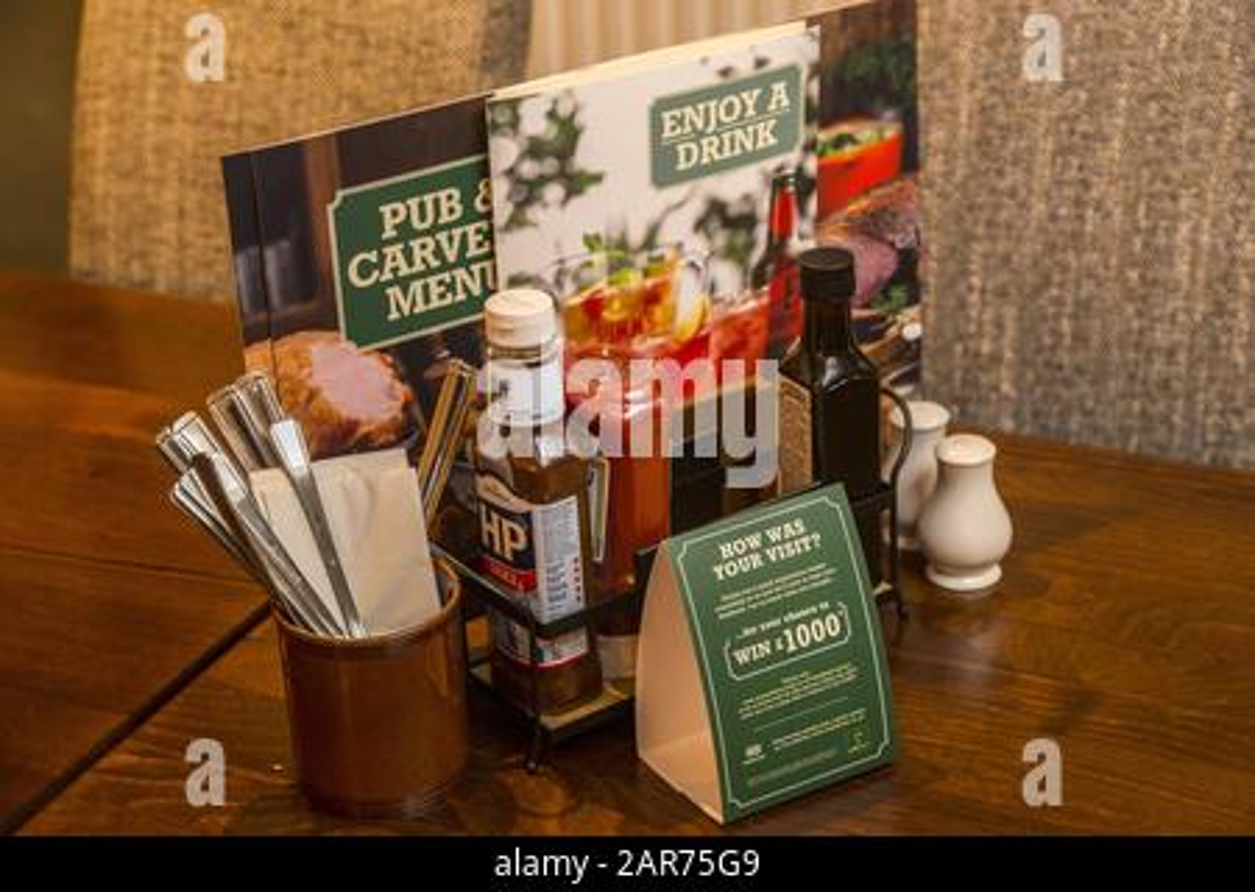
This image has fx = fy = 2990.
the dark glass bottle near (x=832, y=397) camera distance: 4.8 feet
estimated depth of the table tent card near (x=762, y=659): 4.5 feet
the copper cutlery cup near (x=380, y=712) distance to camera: 4.4 feet
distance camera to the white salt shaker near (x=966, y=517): 5.0 feet
